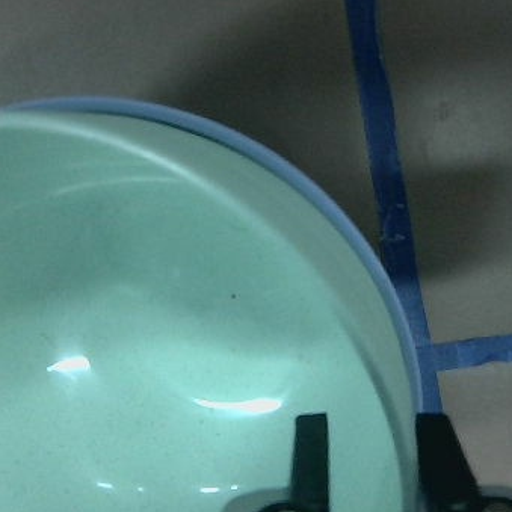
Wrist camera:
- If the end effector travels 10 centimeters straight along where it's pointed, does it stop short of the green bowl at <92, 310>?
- No
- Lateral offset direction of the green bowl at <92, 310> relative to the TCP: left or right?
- Left
